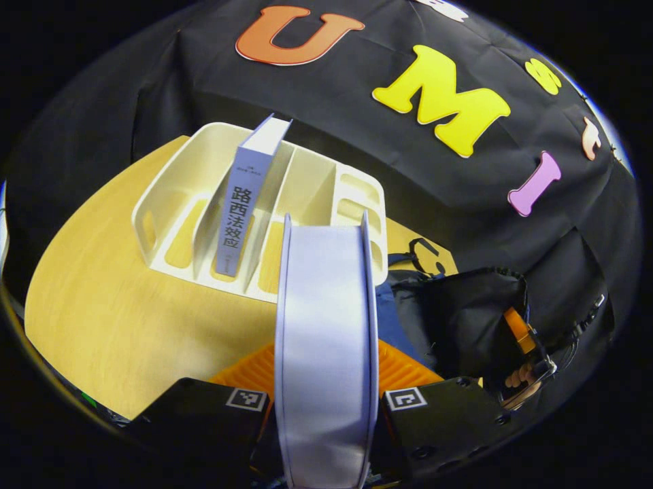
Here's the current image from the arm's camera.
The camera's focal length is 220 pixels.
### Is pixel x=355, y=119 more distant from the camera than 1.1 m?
no

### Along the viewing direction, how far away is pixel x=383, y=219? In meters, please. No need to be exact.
about 0.36 m

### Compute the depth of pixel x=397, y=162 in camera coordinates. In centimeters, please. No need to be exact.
about 55 cm

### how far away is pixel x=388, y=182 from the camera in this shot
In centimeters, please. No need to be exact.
about 60 cm

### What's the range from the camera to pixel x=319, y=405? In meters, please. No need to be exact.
about 0.07 m

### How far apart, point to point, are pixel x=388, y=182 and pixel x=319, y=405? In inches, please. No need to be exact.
about 25 in

